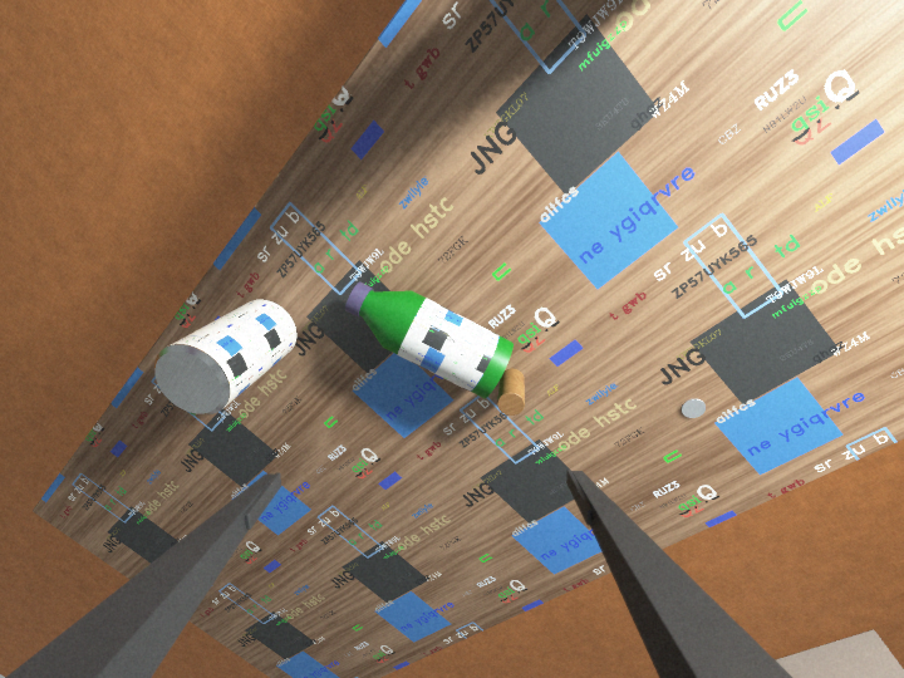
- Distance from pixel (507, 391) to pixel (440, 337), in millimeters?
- 82 mm.
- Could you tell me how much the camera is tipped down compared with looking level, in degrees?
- 65 deg.
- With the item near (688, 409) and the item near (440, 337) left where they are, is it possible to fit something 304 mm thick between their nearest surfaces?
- No.
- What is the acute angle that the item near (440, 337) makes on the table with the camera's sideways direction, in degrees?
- 26 deg.
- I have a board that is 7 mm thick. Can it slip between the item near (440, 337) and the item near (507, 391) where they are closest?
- Yes.
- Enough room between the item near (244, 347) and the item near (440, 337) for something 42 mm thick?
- Yes.
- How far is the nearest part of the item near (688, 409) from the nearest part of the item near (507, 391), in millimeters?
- 155 mm.
